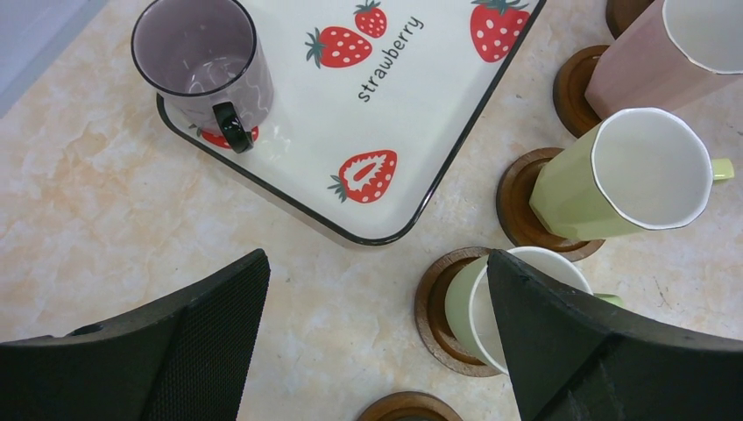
Find the left/right offset of the pink cup at <672, 60> relative to the tips of the gripper. Give it in mm. Write numbers in words.
two hundred nine millimetres right
What forward distance along the approach axis separates the fingertips from the strawberry-print tray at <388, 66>? Give it in mm. Write numbers in words.
two hundred seventy millimetres
distance left right from fingers to the mauve cup at <197, 53>? Give it in mm. Write numbers in words.
one hundred fifty-nine millimetres left
